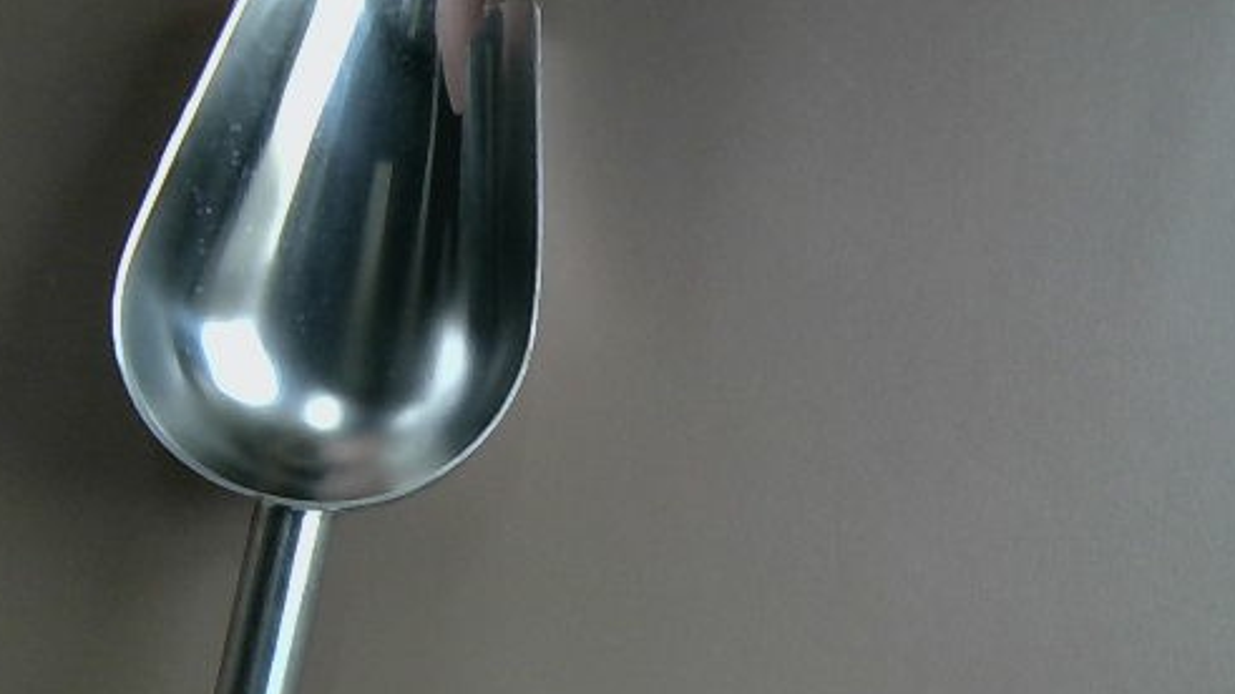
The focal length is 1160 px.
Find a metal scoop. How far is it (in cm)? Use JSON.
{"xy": [325, 305], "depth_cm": 30.2}
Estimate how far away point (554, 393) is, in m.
0.323
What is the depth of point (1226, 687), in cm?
34.0
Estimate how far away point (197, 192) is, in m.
0.283
